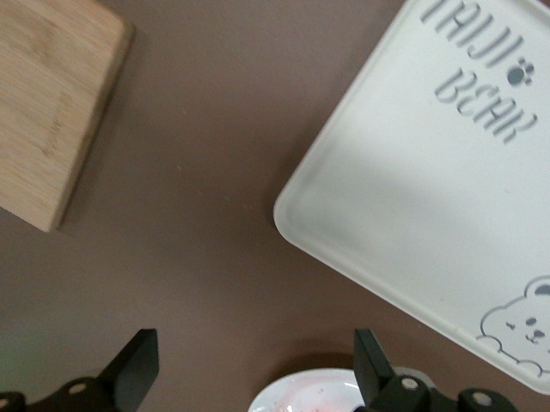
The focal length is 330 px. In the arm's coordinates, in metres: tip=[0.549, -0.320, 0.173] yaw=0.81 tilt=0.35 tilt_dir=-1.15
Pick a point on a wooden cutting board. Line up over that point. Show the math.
Wooden cutting board: pixel (64, 47)
Spot straight below the gripper: (290, 202)
Offset right in the image ≈ -0.196 m
Offset up in the image ≈ 0.142 m
Image right, in the arm's axes = (cos(yaw), sin(yaw)) = (cos(0.81), sin(0.81)) = (0.689, 0.724)
Image up, in the arm's axes = (-sin(yaw), cos(yaw)) = (-0.724, 0.689)
Move = offset right · image right + offset up · image up = -0.196 · (0.689, 0.724) + 0.142 · (-0.724, 0.689) = (-0.238, -0.044) m
New position = tip + move = (0.549, -0.320) + (-0.238, -0.044) = (0.311, -0.364) m
Length of the move = √((-0.238)² + (-0.044)²) = 0.242 m
Lined up before moving (within 0.02 m)? 0.242 ≥ 0.02, so no
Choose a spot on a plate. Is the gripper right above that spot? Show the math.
Plate: pixel (315, 390)
Spot straight below the gripper: (290, 202)
Offset right in the image ≈ 0.031 m
Offset up in the image ≈ -0.250 m
Image right, in the arm's axes = (cos(yaw), sin(yaw)) = (cos(0.81), sin(0.81)) = (0.689, 0.724)
Image up, in the arm's axes = (-sin(yaw), cos(yaw)) = (-0.724, 0.689)
Move = offset right · image right + offset up · image up = 0.031 · (0.689, 0.724) + (-0.250) · (-0.724, 0.689) = (0.202, -0.150) m
New position = tip + move = (0.549, -0.320) + (0.202, -0.150) = (0.751, -0.470) m
Length of the move = √(0.202² + (-0.150)²) = 0.252 m
Lined up (within 0.02 m)? 0.252 ≥ 0.02, so no
